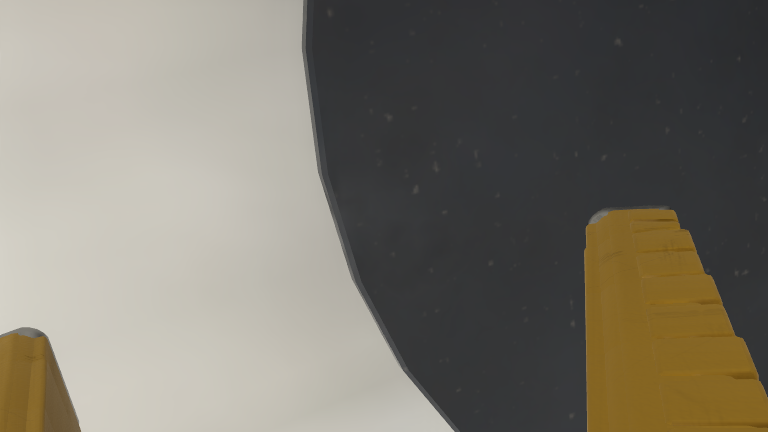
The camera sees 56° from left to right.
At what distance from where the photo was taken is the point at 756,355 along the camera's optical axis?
0.40 meters

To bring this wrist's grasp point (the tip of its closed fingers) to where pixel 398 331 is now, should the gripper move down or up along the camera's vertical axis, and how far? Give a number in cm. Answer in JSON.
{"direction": "down", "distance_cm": 2.6}

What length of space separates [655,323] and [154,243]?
0.31 m

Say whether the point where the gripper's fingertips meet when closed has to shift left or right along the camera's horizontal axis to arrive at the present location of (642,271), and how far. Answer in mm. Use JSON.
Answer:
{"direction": "right", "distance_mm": 58}

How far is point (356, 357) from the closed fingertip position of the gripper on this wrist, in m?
0.28

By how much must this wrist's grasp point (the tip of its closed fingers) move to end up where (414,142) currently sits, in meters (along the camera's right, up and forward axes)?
(0.025, 0.054, 0.131)

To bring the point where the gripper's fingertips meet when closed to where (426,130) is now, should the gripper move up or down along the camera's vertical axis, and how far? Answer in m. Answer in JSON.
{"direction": "up", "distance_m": 0.059}

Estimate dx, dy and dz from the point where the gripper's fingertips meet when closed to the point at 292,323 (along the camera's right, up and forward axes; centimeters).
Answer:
(-4.0, -3.7, 25.1)

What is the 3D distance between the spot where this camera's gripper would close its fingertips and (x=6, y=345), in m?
0.07

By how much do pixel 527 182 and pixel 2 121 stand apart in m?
0.24

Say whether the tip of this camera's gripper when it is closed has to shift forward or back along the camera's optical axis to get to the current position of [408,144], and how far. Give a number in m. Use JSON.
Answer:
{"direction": "forward", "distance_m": 0.130}

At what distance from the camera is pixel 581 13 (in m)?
0.31

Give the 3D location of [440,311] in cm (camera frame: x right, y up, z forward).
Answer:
(2.5, -4.2, 32.2)

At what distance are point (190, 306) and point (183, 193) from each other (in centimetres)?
6.2

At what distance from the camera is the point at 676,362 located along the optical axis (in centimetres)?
9.9

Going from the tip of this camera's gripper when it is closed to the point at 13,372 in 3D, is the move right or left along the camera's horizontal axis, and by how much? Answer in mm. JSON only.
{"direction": "left", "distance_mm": 58}

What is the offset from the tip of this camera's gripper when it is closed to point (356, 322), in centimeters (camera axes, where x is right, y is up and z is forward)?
(-0.4, -3.9, 26.9)

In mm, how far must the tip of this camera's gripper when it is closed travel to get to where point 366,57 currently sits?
144

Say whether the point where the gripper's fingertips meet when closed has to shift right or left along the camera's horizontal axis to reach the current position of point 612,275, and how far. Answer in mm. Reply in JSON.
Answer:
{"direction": "right", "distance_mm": 53}

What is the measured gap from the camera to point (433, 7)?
0.942 feet
